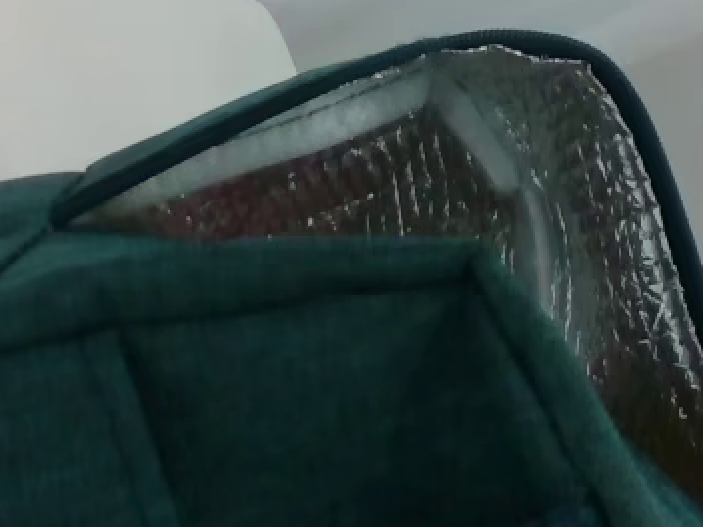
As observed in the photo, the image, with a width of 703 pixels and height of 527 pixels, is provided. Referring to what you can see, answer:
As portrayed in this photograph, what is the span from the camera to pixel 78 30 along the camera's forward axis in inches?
20.84

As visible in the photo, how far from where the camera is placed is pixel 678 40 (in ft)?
4.423

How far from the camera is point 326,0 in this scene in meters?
0.839

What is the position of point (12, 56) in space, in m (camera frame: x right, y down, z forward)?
(-0.127, -0.078, 0.462)

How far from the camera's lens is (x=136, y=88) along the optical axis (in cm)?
56.2

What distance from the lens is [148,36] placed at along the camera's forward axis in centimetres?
60.3

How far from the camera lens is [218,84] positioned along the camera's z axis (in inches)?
26.50

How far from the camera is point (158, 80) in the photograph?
0.592 metres

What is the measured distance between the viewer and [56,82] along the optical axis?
48.8cm

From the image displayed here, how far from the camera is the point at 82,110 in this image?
1.640 ft
